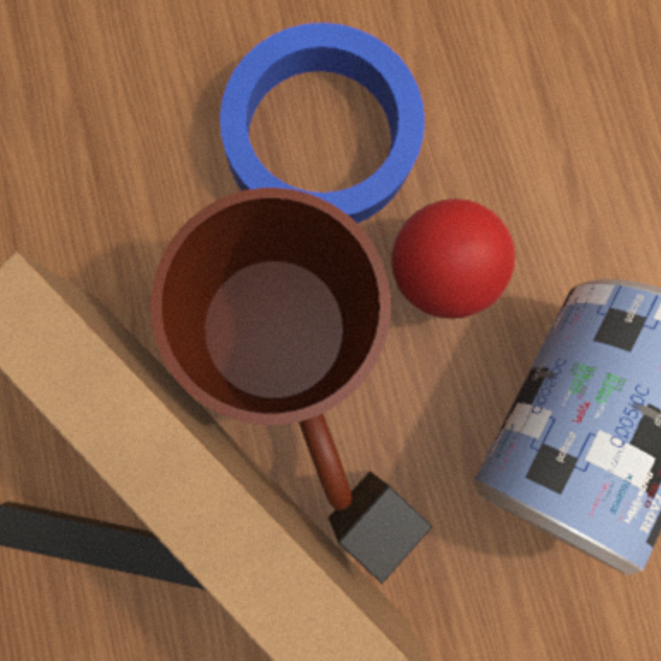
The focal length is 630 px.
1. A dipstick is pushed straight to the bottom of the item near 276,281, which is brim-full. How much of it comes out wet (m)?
0.081 meters
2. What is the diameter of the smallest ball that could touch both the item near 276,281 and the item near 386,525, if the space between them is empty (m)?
0.005 meters
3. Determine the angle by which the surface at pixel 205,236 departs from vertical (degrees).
1°
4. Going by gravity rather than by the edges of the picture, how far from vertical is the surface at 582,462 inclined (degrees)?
66°
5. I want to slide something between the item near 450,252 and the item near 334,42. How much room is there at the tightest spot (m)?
0.015 meters
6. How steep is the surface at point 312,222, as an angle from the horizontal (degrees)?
88°
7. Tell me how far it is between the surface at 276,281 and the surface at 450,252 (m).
0.092 meters
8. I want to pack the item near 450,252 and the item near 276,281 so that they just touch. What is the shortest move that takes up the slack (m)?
0.018 meters
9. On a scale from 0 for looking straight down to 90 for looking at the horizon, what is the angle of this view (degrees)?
8°
